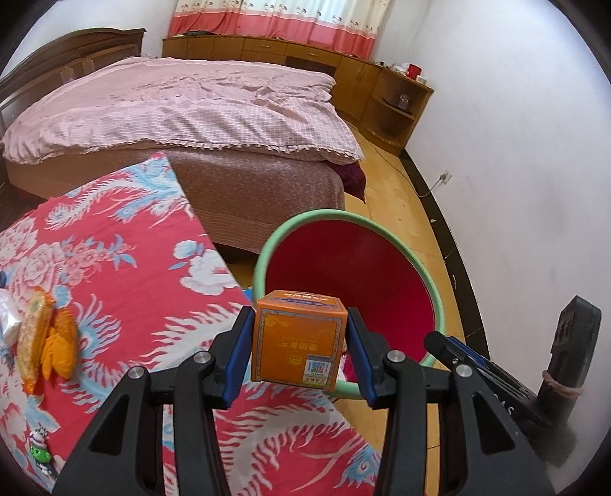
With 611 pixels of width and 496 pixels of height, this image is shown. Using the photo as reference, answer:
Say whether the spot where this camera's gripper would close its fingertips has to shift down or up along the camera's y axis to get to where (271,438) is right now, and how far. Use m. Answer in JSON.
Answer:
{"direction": "down", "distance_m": 0.100}

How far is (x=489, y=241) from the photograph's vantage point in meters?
0.897

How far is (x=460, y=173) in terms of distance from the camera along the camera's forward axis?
3.859 feet

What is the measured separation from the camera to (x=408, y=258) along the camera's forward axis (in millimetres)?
326

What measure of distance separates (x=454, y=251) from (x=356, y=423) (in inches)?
41.57

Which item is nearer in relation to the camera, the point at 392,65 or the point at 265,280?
the point at 265,280

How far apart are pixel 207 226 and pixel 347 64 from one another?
250.7cm

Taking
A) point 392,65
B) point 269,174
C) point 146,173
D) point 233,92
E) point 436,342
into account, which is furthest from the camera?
point 392,65

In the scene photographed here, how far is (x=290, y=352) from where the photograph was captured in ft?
0.347

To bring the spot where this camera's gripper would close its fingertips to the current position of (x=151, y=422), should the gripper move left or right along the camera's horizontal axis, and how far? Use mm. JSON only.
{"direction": "left", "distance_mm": 50}

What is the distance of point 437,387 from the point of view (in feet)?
0.208

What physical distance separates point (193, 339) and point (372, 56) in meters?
3.327

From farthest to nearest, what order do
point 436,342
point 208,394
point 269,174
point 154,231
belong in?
point 269,174
point 154,231
point 436,342
point 208,394

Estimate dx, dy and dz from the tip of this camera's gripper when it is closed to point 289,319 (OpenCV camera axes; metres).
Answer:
(-0.006, -0.003, -0.024)

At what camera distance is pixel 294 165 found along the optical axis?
0.562 metres

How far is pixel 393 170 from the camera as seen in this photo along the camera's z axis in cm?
181.5

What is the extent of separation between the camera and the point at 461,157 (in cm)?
116.7

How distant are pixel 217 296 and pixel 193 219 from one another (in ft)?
0.338

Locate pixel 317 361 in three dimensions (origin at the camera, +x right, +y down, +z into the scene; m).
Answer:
(0.007, 0.053, 0.105)

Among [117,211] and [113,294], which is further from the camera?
[117,211]

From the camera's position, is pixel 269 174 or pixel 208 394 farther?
pixel 269 174

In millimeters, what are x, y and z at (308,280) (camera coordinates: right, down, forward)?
(9, 46, 389)

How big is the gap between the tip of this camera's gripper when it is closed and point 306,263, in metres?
0.229

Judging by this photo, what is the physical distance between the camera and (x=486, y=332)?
0.792m

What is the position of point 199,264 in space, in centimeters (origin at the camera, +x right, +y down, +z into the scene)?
(-9.9, 1.2, 20.9)

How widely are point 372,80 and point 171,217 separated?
257.9cm

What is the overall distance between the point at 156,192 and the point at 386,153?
2.229m
